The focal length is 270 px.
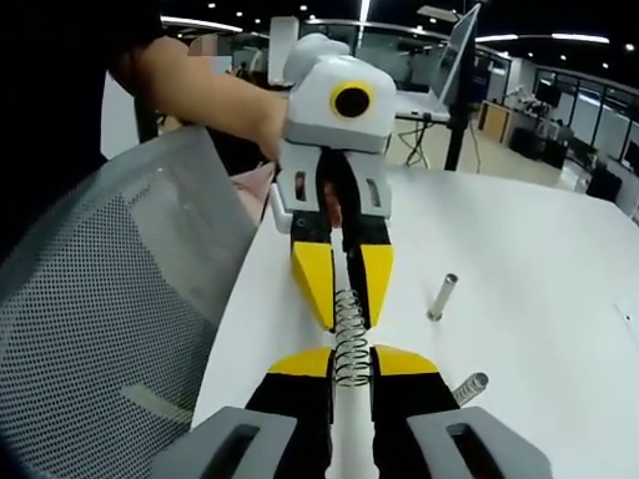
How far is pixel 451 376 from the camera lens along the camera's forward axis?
193mm

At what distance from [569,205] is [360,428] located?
771mm

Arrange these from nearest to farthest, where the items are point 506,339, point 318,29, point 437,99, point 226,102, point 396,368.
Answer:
point 396,368 < point 506,339 < point 226,102 < point 437,99 < point 318,29

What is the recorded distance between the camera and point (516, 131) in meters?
3.60

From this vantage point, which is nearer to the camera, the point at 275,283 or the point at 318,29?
the point at 275,283

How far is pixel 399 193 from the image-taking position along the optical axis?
1.550 ft

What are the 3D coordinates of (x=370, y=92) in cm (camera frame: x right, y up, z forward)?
(3.0, 9.2, 14.5)

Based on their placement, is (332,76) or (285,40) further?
(285,40)

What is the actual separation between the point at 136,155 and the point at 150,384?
214 mm

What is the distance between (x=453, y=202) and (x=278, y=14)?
624.0cm

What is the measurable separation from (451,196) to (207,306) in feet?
1.51

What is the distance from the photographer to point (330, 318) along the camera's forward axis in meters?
0.13

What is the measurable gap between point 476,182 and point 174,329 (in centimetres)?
64.1

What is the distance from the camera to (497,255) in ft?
1.07

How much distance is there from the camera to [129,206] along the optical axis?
0.20 metres

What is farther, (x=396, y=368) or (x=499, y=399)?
(x=499, y=399)

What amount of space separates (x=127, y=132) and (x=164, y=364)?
2149 millimetres

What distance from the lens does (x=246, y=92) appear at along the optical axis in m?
0.25

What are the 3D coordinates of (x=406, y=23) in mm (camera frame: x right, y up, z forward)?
(1690, 4550, 3935)

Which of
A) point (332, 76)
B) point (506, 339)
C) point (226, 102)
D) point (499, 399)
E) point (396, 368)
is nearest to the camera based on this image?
point (396, 368)

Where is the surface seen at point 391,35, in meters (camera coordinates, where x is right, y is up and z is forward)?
(1.391, 4.278, 4.173)

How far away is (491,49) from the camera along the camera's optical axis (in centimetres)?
377.9

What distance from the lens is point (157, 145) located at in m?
0.23
